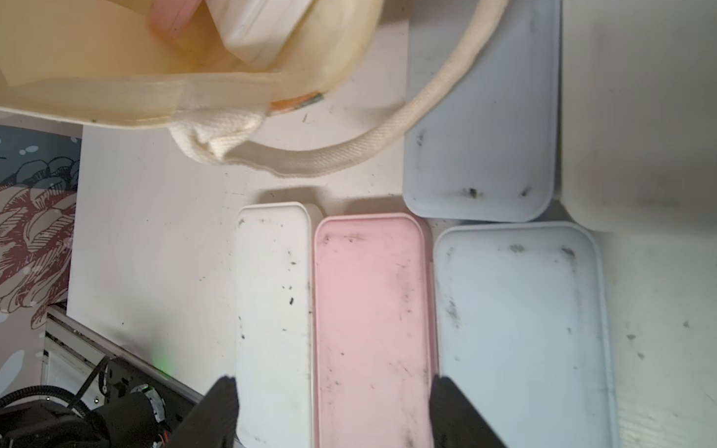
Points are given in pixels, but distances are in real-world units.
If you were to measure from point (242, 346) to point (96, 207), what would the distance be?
35.9cm

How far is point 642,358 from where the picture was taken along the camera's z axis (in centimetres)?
20.6

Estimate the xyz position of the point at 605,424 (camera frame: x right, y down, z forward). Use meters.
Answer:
(0.128, 0.097, 0.190)

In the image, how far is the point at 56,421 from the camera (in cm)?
28.8

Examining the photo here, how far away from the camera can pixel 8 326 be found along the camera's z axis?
488 millimetres

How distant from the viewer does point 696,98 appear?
17.2 centimetres

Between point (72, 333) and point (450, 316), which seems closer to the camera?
point (450, 316)

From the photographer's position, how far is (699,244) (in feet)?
0.639

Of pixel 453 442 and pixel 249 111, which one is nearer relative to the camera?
pixel 453 442

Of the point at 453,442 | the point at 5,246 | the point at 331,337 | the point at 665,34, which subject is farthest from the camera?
the point at 5,246

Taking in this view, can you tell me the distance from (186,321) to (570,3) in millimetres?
431

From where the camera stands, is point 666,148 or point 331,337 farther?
point 331,337

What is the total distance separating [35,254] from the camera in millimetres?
504

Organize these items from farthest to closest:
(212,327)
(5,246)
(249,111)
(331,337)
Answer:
(5,246)
(212,327)
(331,337)
(249,111)

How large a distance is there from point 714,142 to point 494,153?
9.4 centimetres

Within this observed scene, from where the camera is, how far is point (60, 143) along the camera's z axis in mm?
512

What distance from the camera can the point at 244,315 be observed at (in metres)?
0.295

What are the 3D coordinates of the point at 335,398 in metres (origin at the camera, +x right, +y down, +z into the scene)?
(-0.019, 0.123, 0.258)

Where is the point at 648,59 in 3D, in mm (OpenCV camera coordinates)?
(149, -80, 179)

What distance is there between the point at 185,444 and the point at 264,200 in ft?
0.892

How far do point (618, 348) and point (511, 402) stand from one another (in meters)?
0.069

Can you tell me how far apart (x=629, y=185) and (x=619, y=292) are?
6.3 centimetres

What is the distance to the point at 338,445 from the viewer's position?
256mm
